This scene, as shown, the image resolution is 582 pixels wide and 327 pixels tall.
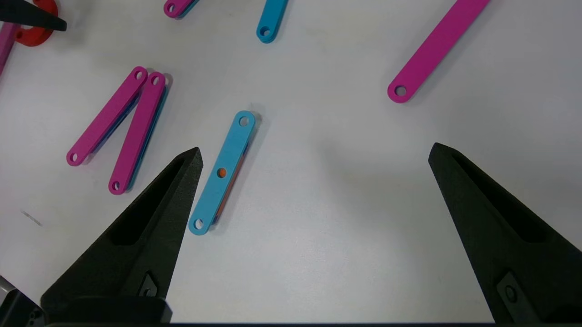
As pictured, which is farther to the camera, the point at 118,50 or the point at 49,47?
the point at 49,47

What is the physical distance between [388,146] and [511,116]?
93 mm

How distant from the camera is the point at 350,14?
0.26 meters

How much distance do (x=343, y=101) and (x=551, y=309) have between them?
210 millimetres

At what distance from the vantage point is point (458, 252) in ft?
0.72

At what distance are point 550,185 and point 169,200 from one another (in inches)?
10.01

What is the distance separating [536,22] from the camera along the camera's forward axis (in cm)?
22.6

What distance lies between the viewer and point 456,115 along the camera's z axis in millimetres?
233

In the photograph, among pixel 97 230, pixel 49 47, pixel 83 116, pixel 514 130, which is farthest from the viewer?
pixel 49 47

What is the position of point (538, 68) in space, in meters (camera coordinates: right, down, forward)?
(0.186, -0.075, 0.222)

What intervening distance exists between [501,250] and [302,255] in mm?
183

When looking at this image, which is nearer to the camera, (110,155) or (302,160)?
(302,160)

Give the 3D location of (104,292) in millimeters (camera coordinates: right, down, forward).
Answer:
(-43, 28, 66)

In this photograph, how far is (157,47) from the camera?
311mm

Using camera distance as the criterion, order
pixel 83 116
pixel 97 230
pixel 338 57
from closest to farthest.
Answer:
pixel 338 57
pixel 97 230
pixel 83 116

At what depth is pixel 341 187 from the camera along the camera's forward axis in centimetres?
24.8

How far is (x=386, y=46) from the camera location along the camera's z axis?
0.25m

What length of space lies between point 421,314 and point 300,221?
11.5 cm

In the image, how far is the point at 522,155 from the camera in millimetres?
218

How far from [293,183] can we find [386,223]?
3.30 inches

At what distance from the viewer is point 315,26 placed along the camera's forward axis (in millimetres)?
270

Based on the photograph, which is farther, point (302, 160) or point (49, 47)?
point (49, 47)

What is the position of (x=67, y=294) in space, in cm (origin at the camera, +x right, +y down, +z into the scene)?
(-5.0, 2.8, 6.5)
